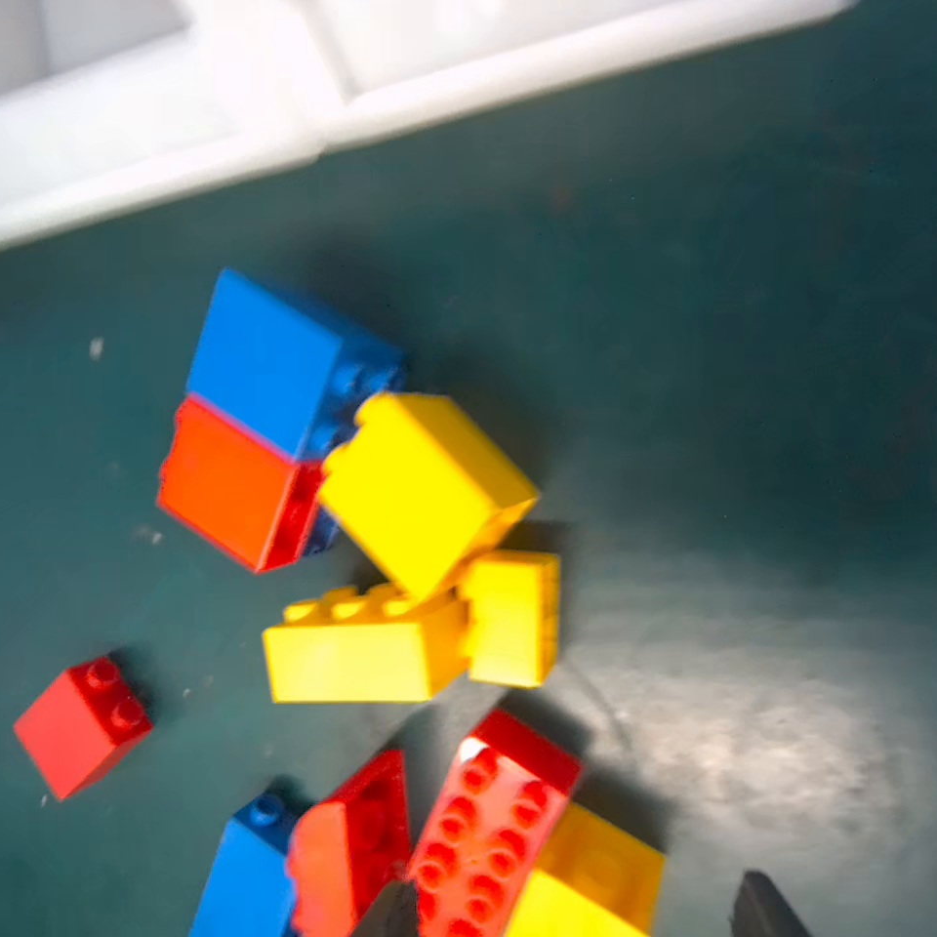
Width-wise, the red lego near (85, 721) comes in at 4 centimeters.
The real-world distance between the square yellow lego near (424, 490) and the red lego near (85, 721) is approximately 16 centimeters.
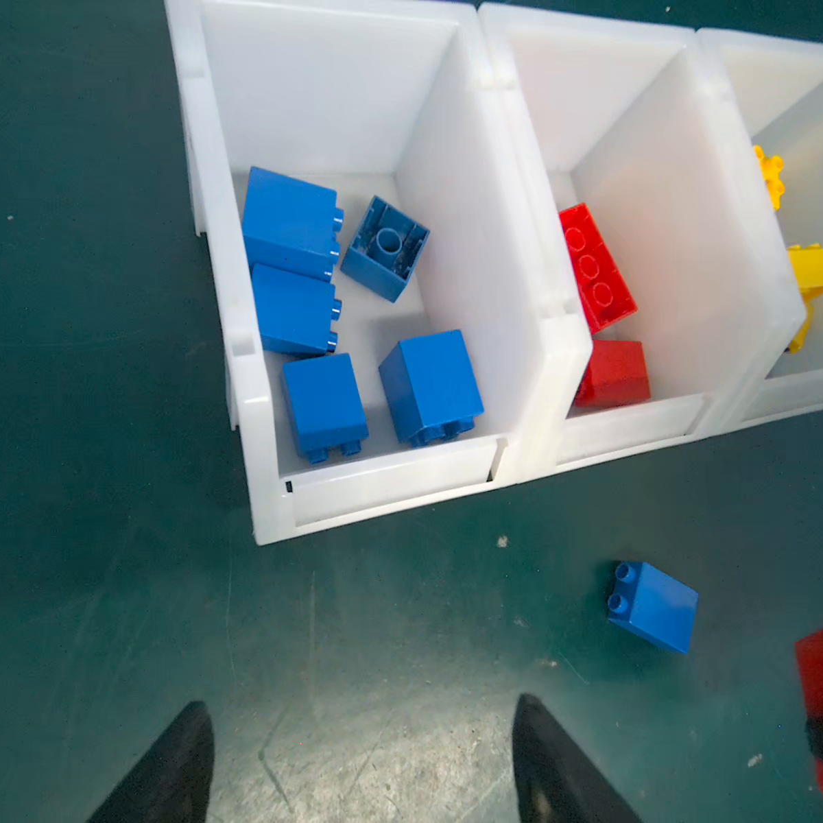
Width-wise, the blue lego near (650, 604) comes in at 4 centimeters.
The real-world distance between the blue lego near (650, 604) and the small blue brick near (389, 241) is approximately 22 centimeters.
